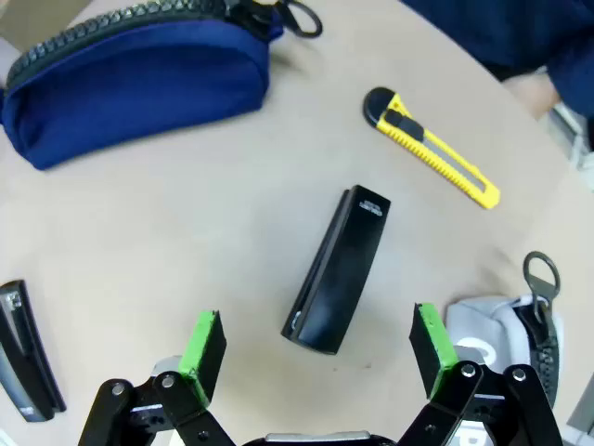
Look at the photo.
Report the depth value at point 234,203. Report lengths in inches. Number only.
9.6
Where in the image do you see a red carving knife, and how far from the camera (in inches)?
Not in the image.
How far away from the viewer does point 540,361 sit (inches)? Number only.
8.2
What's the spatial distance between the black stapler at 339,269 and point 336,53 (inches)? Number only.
7.5
